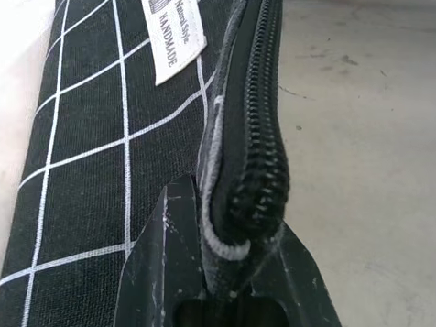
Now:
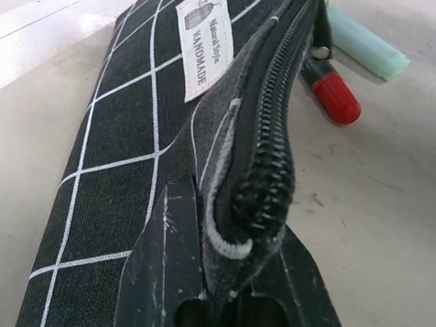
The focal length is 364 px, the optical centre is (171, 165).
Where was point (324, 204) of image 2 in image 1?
[358, 63]
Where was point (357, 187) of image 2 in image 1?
[390, 39]
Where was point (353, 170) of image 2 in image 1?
[382, 26]
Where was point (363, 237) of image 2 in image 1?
[407, 81]
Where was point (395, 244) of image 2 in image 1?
out of view
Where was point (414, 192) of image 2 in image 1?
out of view
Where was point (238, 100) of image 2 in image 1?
on the gripper
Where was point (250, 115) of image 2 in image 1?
on the gripper
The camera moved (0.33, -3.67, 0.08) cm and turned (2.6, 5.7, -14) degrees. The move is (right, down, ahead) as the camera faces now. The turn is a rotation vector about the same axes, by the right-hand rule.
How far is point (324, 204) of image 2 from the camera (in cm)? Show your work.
Match in image 1: (358, 63)
Lens distortion: small
With the camera's turn undone = (358, 63) rotated by (-2.6, -5.7, 14) degrees = (329, 126)
Shift in y = 126 - 204 = -78 px
Pixels from centre = 126 - 165 = -39 px
Depth = (focal length · move down - pixels from centre · move ahead) / shift = (364 · (-3.67) - (-39) · 0.08) / (-78) = (-1335.88 - (-3.12)) / (-78) = -1332.76 / (-78) = 17.1 cm
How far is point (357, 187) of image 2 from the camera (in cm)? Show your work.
Match in image 1: (390, 39)
Lens distortion: small
With the camera's turn undone = (390, 39) rotated by (-2.6, -5.7, 14) degrees = (362, 112)
Shift in y = 112 - 187 = -75 px
Pixels from centre = 112 - 165 = -53 px
Depth = (focal length · move down - pixels from centre · move ahead) / shift = (364 · (-3.67) - (-53) · 0.08) / (-75) = (-1335.88 - (-4.24)) / (-75) = -1331.64 / (-75) = 17.8 cm
